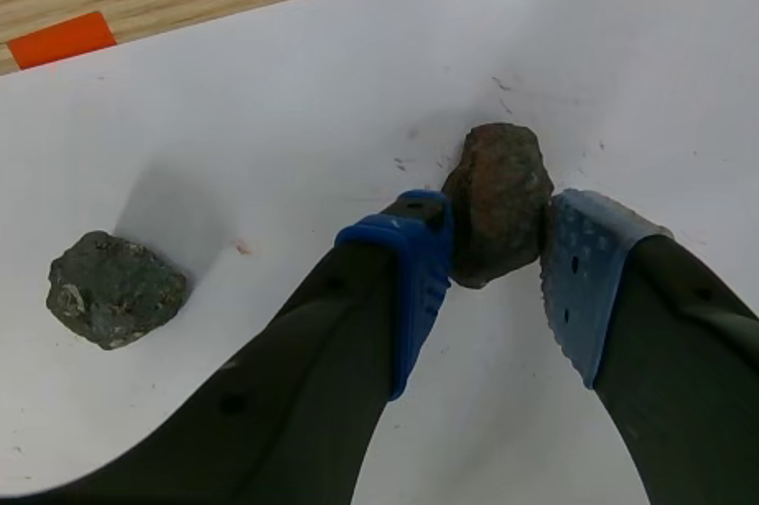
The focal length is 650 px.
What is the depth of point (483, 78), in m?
0.12
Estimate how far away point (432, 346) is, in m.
0.14
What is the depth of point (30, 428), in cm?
15.5
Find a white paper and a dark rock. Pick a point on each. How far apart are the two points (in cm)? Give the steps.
White paper: at (707, 58), depth ≈ 11.5 cm
Dark rock: at (114, 291), depth ≈ 11.8 cm
Offset in the image plane ≈ 11.5 cm
Depth offset = 11.8 − 11.5 = 0.3 cm
Distance = √(offset in the image plane² + depth offset²) = √(11.5² + 0.3²) = 11.5 cm
